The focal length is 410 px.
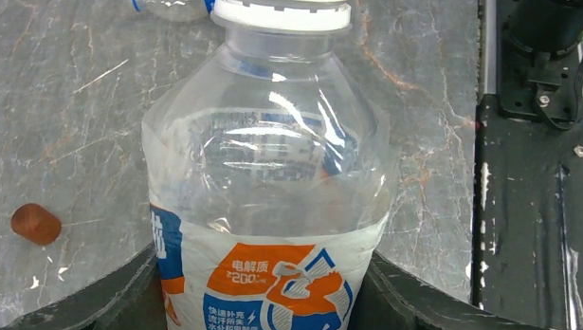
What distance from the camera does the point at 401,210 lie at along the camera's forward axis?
1.146ft

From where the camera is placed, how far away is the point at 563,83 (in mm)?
394

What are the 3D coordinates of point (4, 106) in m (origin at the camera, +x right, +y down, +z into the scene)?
(-0.314, -0.064, 0.430)

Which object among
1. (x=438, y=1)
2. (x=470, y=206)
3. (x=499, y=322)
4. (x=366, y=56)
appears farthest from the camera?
(x=438, y=1)

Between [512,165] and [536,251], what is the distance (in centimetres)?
7.8

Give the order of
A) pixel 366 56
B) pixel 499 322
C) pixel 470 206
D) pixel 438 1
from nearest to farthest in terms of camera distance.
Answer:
pixel 499 322 → pixel 470 206 → pixel 366 56 → pixel 438 1

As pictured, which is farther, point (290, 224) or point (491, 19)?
point (491, 19)

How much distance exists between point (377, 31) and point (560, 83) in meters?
0.179

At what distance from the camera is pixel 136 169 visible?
15.02 inches

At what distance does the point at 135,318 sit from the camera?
85 mm

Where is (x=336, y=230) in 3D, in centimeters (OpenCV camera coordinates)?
(1.0, 1.5, 9.0)

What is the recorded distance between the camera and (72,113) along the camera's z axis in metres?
0.420

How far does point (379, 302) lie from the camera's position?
0.093 meters

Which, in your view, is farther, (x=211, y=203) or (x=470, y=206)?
(x=470, y=206)

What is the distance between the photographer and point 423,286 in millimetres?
95

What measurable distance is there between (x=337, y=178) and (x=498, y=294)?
0.280 meters

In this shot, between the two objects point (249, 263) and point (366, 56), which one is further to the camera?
point (366, 56)

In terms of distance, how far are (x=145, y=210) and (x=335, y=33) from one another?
31.3cm

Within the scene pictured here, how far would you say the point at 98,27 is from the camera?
48.3 centimetres

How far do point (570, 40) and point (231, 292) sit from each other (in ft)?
1.387

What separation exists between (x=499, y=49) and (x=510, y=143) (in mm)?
108

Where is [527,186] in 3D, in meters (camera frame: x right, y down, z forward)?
(0.197, 0.018, 0.354)

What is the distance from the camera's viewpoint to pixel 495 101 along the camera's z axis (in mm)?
398
